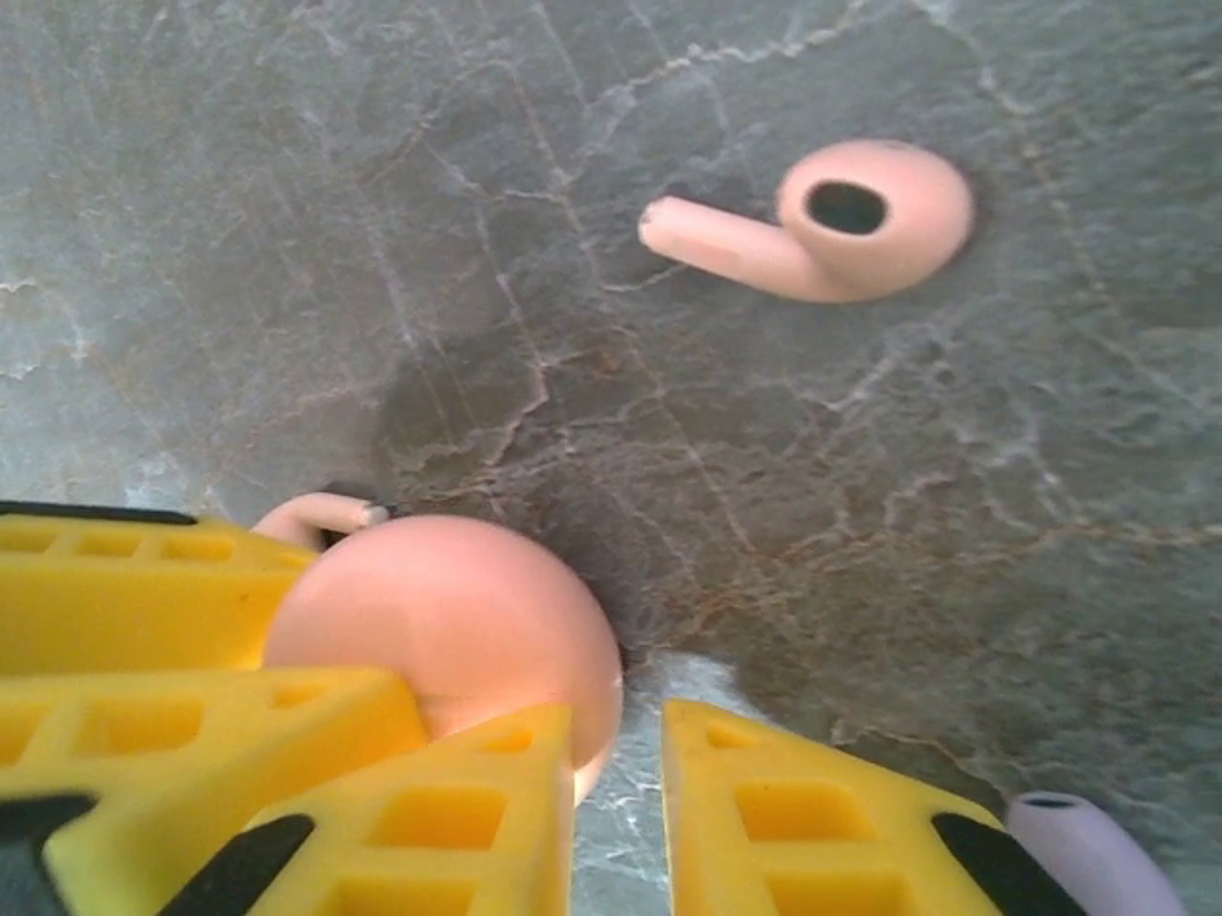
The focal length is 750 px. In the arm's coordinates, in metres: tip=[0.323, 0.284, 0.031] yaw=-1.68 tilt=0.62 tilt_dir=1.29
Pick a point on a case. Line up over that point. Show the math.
Case: at (449, 619)
Spot straight below the gripper: (643, 710)
Offset right in the picture ≈ -0.022 m
Offset up in the picture ≈ 0.013 m
Picture right, in the arm's axes = (cos(yaw), sin(yaw)) = (cos(-1.68), sin(-1.68)) = (-0.109, -0.994)
Picture up, in the arm's axes = (-sin(yaw), cos(yaw)) = (0.994, -0.109)
Move = offset right × picture right + offset up × picture up = -0.022 × (-0.109, -0.994) + 0.013 × (0.994, -0.109) = (0.015, 0.020) m
Goal = tip + move = (0.323, 0.284) + (0.015, 0.020) = (0.338, 0.304) m
Distance to move = √(0.015² + 0.020²) = 0.025 m
Lined up to begin with (within 0.02 m)? 0.025 ≥ 0.02, so no
